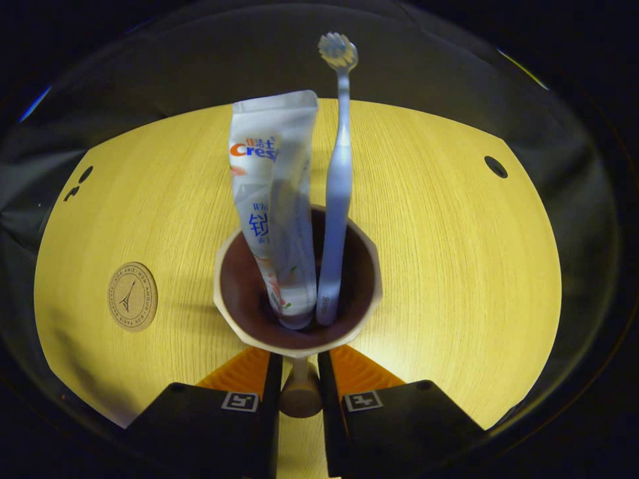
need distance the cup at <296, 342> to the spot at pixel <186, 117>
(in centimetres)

44.5 cm

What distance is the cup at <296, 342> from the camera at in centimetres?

9.3 cm

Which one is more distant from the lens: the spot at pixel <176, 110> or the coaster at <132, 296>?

the spot at pixel <176, 110>

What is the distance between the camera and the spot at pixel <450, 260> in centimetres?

20.5 cm

